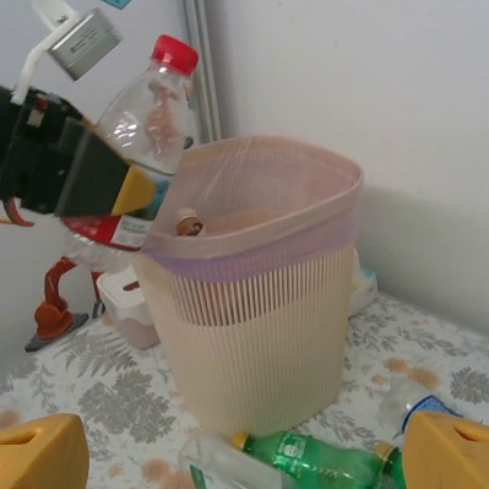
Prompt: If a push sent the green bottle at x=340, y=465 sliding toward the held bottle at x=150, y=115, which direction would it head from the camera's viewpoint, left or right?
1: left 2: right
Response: 1

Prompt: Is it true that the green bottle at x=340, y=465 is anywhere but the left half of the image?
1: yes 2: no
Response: 1

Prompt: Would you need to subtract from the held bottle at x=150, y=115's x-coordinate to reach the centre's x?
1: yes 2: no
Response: 2

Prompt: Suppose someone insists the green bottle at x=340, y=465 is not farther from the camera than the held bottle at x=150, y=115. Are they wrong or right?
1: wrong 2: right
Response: 1

